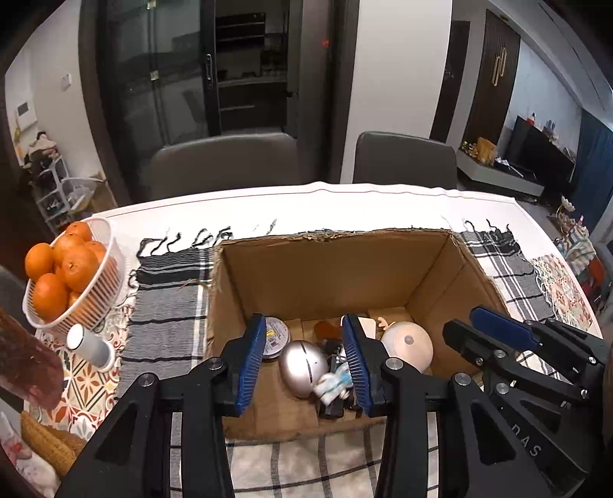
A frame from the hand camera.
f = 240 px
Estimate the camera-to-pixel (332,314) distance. 295 mm.
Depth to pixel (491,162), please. 1834 mm.
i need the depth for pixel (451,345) 122 mm.
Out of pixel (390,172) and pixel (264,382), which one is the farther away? Pixel (390,172).
